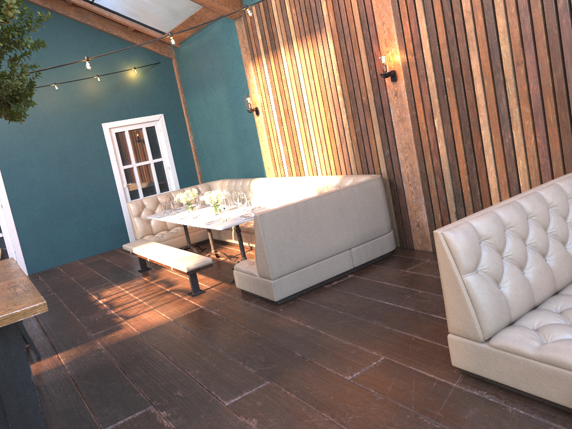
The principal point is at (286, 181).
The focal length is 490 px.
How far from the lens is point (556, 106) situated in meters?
3.78

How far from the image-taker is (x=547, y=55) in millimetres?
3717

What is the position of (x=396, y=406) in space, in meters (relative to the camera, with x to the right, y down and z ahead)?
(0.59, 1.21, 2.65)

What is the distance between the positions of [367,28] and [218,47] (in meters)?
3.45

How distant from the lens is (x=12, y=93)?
323cm

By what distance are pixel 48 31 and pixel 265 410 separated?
7.62m

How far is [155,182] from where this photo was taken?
922 centimetres

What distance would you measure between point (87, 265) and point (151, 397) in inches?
201

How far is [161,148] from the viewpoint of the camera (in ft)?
30.5

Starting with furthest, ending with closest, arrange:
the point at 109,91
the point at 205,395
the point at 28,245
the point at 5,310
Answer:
the point at 109,91
the point at 28,245
the point at 205,395
the point at 5,310

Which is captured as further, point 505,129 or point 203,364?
point 505,129

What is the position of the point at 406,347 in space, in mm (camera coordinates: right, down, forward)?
(795, 1096, 3263)

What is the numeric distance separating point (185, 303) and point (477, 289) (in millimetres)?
3240

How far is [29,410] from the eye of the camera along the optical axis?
7.88 feet

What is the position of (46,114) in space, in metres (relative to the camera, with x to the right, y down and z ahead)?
(-3.98, -1.10, 8.19)

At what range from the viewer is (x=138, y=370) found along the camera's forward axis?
3711 millimetres

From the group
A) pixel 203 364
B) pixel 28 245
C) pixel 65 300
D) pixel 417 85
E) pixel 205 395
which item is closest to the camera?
pixel 205 395

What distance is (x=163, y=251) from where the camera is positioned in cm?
583

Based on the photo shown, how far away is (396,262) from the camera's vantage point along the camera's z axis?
16.4ft

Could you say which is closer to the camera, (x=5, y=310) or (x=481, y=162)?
(x=5, y=310)

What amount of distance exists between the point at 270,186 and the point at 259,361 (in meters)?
3.76

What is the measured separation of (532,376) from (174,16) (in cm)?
720

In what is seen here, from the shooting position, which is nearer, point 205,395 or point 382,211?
point 205,395
